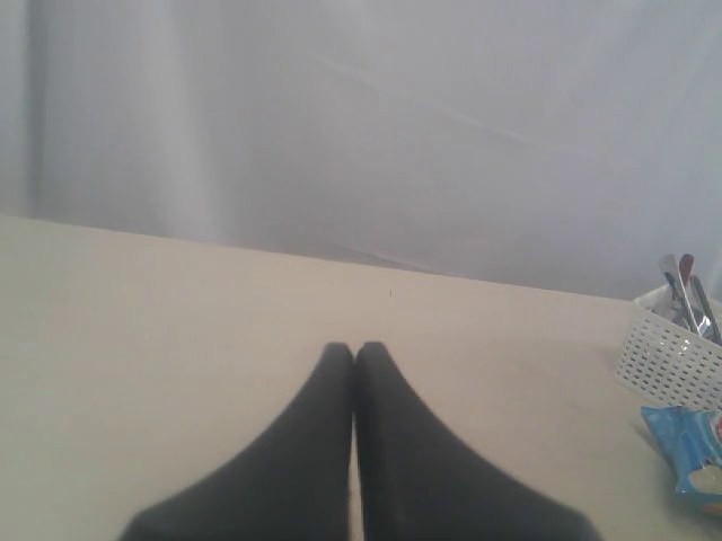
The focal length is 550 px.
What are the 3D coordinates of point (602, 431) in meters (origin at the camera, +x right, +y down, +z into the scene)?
(0.232, 0.176, 0.533)

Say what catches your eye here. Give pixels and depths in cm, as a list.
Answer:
- pale grey backdrop [396,125]: 85.3 cm

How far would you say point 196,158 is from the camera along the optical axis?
0.810 meters

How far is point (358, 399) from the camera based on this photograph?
9.6 cm

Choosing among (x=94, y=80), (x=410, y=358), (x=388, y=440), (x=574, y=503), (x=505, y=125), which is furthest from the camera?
(x=505, y=125)

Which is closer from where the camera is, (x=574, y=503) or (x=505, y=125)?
(x=574, y=503)

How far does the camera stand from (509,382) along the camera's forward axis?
57.6cm

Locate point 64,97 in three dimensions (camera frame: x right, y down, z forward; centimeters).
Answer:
(-38.4, -19.4, 73.3)

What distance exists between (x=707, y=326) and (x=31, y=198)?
86.0 cm

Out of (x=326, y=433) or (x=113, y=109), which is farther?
(x=113, y=109)

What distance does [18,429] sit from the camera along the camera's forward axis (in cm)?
37.3

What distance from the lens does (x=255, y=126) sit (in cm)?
81.0

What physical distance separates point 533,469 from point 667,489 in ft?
0.397

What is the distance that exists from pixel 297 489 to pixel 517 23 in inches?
34.34

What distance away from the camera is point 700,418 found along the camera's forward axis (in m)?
0.472

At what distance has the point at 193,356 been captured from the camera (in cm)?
49.3

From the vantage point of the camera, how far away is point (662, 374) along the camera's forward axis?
0.588m

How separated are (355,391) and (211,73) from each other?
29.40 inches
